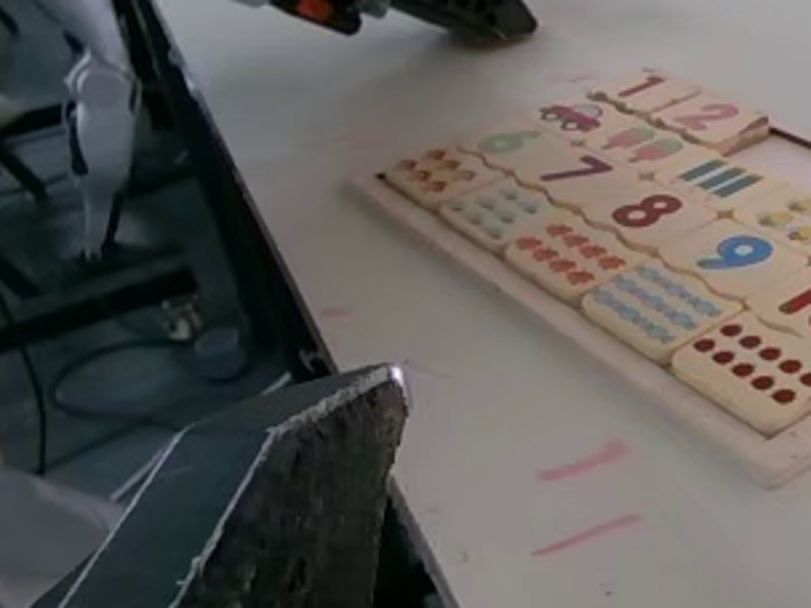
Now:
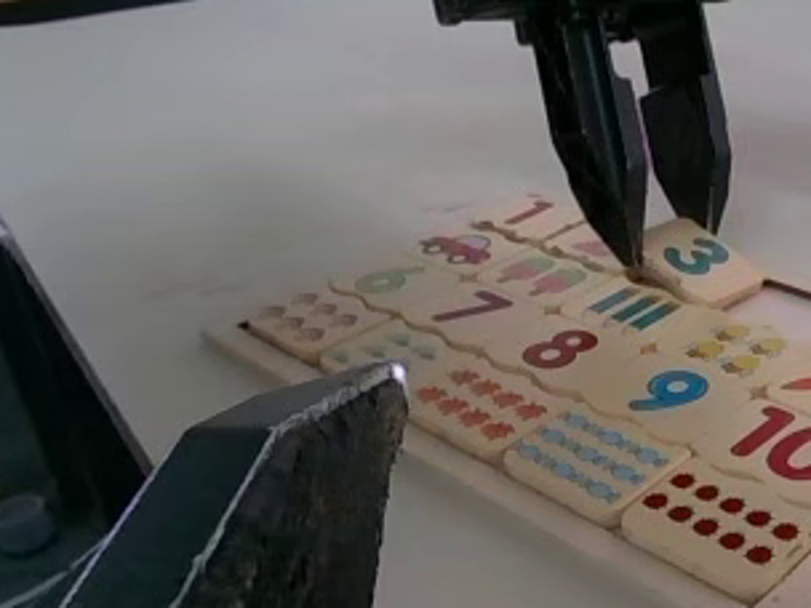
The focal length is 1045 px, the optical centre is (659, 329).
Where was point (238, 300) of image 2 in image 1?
[379, 153]
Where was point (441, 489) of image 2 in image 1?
[526, 323]
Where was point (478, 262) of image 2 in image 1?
[588, 130]
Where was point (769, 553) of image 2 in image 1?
[793, 395]
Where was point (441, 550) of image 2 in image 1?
[520, 373]
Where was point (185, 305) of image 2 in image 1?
[336, 157]
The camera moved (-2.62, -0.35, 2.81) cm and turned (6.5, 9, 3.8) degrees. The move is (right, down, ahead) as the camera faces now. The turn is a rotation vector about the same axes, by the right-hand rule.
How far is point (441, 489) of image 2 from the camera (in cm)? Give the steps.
Match in image 1: (526, 323)
Lens distortion: small
Without the rotation = (526, 323) rotated by (-6.5, -9, -3.8) degrees = (357, 459)
Parallax in x = 357 - 441 = -84 px
Pixels from centre = 357 - 659 = -302 px
Depth = (focal length * move right - pixels from centre * move ahead) / parallax = (1045 * (-2.62) - (-302) * 2.81) / (-84) = (-2737.9 - (-848.62)) / (-84) = -1889.28 / (-84) = 22.5 cm
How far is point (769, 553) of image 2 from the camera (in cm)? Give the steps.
Match in image 1: (793, 395)
Lens distortion: small
Without the rotation = (793, 395) rotated by (-6.5, -9, -3.8) degrees = (637, 511)
Parallax in x = 637 - 769 = -132 px
Pixels from centre = 637 - 659 = -22 px
Depth = (focal length * move right - pixels from centre * move ahead) / parallax = (1045 * (-2.62) - (-22) * 2.81) / (-132) = (-2737.9 - (-61.82)) / (-132) = -2676.08 / (-132) = 20.3 cm
